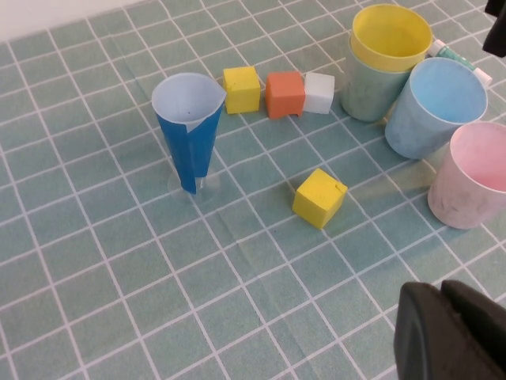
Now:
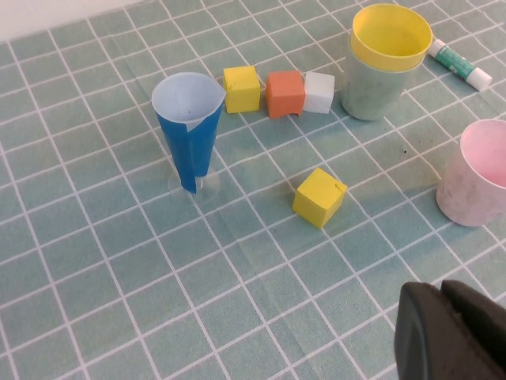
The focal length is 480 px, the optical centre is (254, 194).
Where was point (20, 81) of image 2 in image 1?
[20, 81]
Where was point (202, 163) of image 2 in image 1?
[202, 164]
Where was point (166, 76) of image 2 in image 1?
[166, 76]
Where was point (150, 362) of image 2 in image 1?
[150, 364]
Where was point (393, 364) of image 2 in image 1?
[393, 365]
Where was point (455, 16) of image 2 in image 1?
[455, 16]
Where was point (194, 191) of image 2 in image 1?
[193, 192]
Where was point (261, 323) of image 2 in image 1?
[261, 324]
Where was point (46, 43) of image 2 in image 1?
[45, 43]
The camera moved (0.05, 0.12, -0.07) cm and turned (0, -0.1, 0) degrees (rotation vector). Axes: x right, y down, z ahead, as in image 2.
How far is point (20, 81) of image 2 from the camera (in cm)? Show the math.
Match in image 1: (20, 81)
Lens distortion: small
With the camera's turn undone = (20, 81) rotated by (0, 0.1, 0) degrees = (21, 81)
Shift in x = 21 − 20 = 1 px, too small to triangulate
Depth ≈ 55.2 cm
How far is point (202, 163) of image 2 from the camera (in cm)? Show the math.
Match in image 1: (202, 164)
Lens distortion: small
With the camera's turn undone = (202, 164) rotated by (0, 0.1, 0) degrees = (203, 164)
Shift in x = 203 − 202 = 1 px, too small to triangulate
Depth ≈ 43.6 cm
